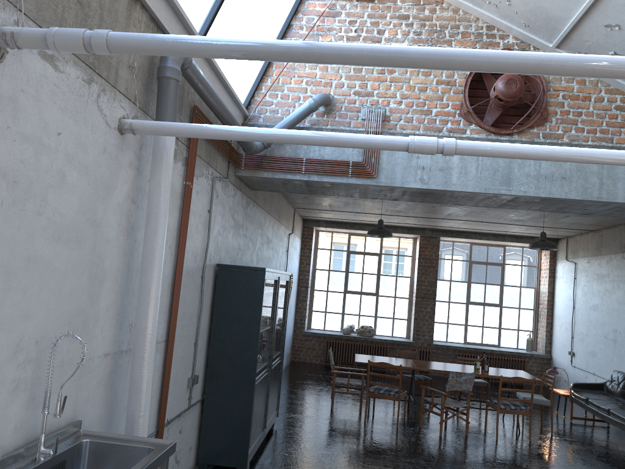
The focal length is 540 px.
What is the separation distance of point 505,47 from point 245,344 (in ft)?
15.7

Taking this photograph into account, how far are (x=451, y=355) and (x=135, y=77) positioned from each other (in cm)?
1251

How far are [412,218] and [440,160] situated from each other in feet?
21.3

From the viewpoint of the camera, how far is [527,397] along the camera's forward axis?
924 centimetres

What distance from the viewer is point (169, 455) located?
3.11 meters

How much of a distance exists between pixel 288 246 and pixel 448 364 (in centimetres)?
431

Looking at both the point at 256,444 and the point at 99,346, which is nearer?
the point at 99,346

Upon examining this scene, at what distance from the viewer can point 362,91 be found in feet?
22.4

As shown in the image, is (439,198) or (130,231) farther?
(439,198)

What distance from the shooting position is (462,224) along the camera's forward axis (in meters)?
13.2

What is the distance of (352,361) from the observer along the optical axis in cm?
1460

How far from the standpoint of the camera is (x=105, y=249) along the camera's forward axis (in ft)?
11.5

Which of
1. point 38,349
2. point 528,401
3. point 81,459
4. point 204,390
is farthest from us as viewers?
point 528,401

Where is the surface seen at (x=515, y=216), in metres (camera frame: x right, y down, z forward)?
(4.20, -0.37, 11.19)

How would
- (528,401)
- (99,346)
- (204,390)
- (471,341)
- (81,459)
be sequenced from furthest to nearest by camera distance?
(471,341), (528,401), (204,390), (99,346), (81,459)

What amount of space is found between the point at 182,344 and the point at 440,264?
37.1ft

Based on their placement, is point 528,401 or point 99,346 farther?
point 528,401

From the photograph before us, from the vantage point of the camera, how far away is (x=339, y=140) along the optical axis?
135 inches

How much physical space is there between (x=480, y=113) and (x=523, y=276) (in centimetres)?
930

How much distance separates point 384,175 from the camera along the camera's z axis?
21.7ft

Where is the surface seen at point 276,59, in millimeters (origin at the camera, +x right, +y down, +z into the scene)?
(-146, -713, 2207)

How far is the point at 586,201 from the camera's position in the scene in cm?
648

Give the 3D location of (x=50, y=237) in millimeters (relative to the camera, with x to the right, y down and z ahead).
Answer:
(-1391, 18, 2879)
